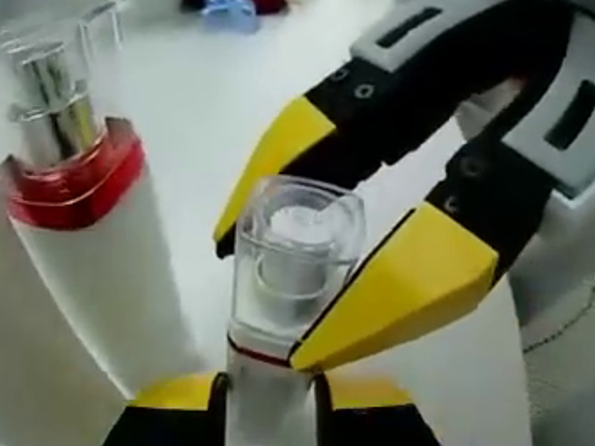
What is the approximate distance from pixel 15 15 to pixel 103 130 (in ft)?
10.11

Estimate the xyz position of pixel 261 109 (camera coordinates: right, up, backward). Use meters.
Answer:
(-0.036, 0.121, -0.388)

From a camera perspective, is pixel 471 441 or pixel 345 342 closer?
pixel 345 342

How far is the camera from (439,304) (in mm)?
70

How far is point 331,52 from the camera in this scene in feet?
1.84

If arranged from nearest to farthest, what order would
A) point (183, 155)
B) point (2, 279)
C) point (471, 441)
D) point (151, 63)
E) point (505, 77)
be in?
point (2, 279) → point (505, 77) → point (471, 441) → point (183, 155) → point (151, 63)

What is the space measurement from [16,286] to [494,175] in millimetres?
108

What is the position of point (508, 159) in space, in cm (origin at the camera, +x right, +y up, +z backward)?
(4.7, 1.3, -7.3)

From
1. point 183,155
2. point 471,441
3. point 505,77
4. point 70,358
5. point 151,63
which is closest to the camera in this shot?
point 70,358

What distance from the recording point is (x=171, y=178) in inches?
11.37

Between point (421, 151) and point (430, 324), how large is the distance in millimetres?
299

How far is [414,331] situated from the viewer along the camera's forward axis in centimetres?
7.6

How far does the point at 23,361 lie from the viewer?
0.220ft

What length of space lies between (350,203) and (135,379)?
10.5 cm

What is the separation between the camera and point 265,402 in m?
0.11

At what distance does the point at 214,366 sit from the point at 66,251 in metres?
0.12

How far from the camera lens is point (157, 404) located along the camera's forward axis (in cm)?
8.4

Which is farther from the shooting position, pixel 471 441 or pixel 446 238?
pixel 471 441

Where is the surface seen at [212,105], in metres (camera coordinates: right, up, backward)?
(-0.091, 0.128, -0.390)

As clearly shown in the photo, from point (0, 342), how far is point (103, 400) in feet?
0.19

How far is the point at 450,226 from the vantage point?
0.07m

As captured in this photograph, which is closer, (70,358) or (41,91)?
(41,91)

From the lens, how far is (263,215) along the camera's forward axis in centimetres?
8.5
